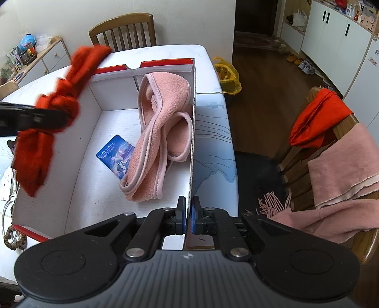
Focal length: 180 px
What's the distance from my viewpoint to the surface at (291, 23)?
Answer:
Its depth is about 170.1 cm.
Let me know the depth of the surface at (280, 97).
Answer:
About 133.9 cm from the camera.
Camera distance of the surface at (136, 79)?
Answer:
It's about 29.9 cm away.
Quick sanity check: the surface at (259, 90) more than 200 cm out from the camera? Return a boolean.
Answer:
False
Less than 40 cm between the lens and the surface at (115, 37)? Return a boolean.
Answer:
False
